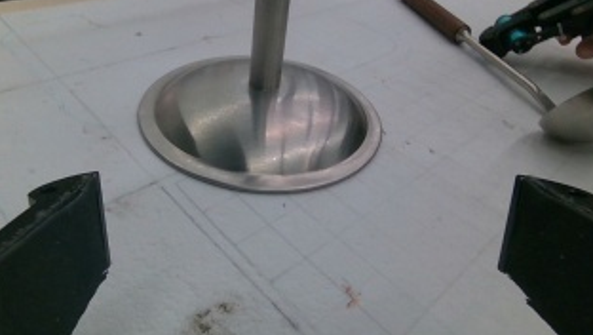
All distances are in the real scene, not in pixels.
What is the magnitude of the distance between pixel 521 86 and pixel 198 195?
28.2 cm

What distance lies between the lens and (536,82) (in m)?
0.37

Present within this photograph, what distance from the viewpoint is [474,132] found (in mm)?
283

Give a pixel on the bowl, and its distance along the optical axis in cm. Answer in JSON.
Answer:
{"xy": [210, 126], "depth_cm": 23.4}

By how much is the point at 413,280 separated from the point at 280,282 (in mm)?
56

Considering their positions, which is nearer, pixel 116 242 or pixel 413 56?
pixel 116 242

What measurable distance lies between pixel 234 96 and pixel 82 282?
0.20 meters

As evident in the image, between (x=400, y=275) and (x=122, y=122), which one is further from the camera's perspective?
(x=122, y=122)

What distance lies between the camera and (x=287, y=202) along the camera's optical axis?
201 mm

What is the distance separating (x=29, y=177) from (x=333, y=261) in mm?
148

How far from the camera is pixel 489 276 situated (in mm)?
184

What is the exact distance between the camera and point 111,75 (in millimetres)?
275

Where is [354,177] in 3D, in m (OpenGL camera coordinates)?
(0.031, -0.006, -0.225)

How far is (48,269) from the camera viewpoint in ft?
0.21

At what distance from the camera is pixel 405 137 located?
0.26m

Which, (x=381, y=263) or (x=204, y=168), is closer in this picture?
(x=381, y=263)

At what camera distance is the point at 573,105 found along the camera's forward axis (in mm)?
256

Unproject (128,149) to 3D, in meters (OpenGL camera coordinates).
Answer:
(-0.090, 0.010, -0.215)
